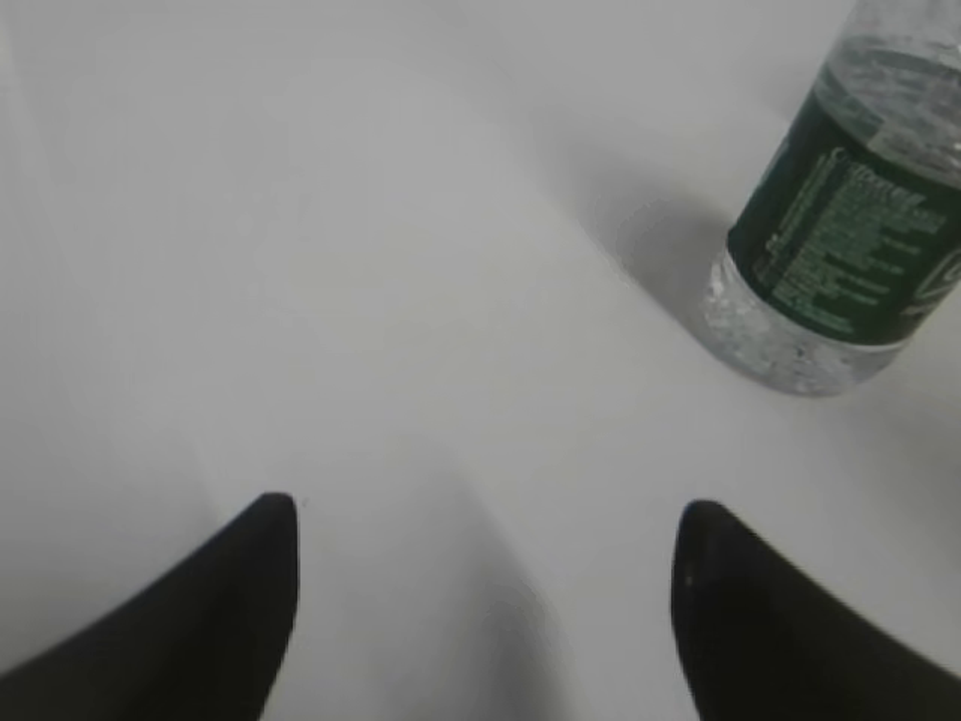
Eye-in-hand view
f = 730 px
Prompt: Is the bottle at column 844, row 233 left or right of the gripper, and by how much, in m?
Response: I'd say 0.075m to the right.

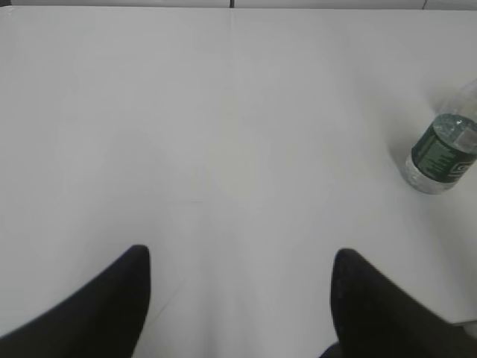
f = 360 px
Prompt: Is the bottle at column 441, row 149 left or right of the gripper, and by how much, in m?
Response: I'd say 0.187m to the right.

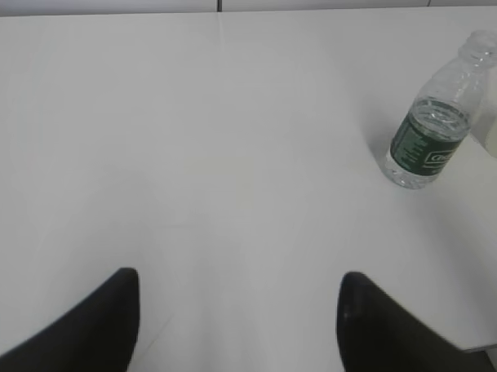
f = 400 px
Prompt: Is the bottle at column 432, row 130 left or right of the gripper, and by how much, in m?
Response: I'd say 0.163m to the right.

